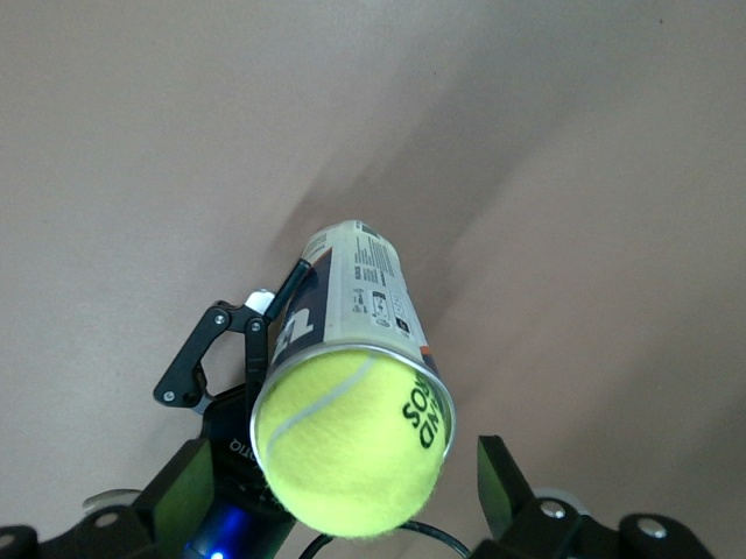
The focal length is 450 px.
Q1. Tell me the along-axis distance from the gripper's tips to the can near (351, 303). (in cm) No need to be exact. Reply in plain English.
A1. Projected onto the approach axis, the distance from the fingertips to the can near (351, 303) comes to 3 centimetres.

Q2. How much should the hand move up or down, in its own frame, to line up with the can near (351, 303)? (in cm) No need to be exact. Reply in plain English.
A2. In gripper coordinates, the vertical correction needed to align with the can near (351, 303) is 5 centimetres up.

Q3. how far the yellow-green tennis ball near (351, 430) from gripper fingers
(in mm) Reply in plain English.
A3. The straight-line distance between the gripper tips and the yellow-green tennis ball near (351, 430) is 23 millimetres.

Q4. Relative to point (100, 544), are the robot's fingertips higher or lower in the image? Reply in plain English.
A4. In the image, the robot's fingertips appear higher than point (100, 544).

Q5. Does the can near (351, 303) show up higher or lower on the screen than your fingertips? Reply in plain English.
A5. In the picture, the can near (351, 303) appears higher than the fingertips.

